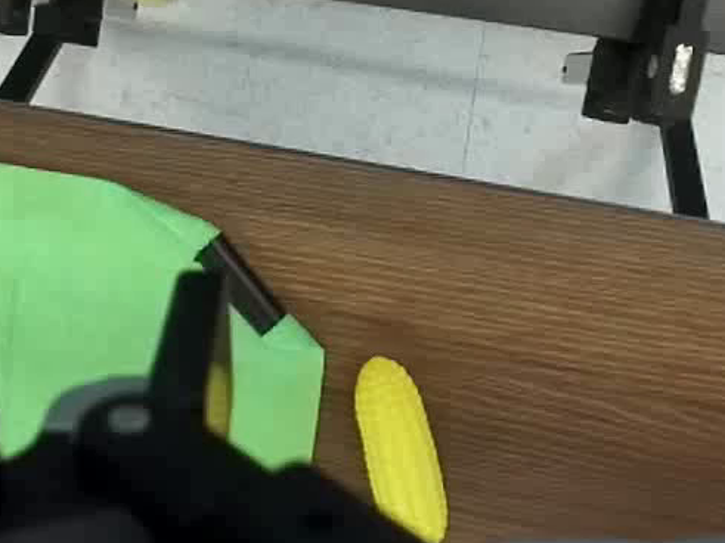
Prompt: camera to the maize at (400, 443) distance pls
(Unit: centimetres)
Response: It's 48.7 cm away.

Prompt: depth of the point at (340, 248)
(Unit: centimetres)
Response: 51.4 cm.

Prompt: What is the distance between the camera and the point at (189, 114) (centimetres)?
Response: Roughly 122.9 cm from the viewpoint.

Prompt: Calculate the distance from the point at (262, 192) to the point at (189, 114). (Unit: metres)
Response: About 0.746 m, straight-line.

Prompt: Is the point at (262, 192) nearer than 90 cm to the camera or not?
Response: yes

